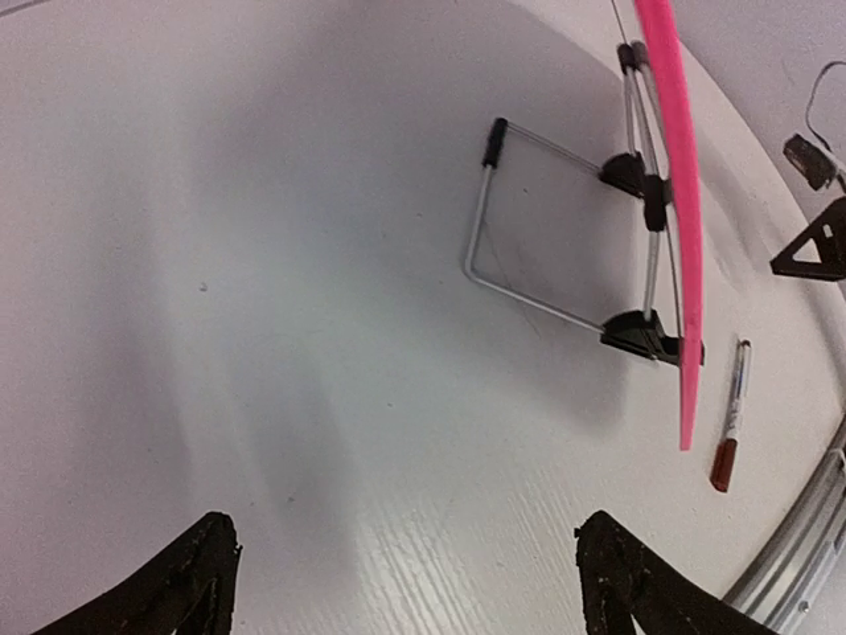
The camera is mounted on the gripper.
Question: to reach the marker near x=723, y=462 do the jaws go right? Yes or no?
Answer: Yes.

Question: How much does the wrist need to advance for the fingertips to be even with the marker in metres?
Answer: ~0.132 meters.

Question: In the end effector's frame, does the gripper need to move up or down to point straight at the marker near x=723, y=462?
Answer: Down.

